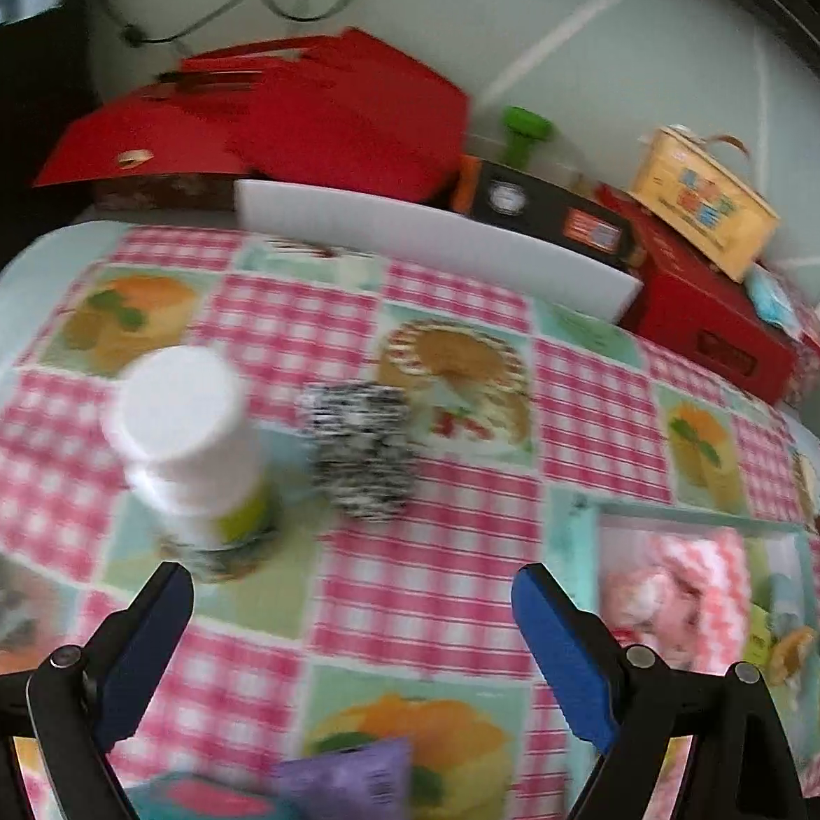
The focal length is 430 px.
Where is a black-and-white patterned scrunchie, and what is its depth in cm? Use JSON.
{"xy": [362, 453], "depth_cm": 20.8}
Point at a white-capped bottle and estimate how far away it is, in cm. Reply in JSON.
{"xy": [191, 446], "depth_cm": 13.1}
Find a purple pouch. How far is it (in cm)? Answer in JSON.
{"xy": [352, 802], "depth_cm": 14.6}
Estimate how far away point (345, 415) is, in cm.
21.9
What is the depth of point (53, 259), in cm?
30.8
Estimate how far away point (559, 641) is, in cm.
8.1
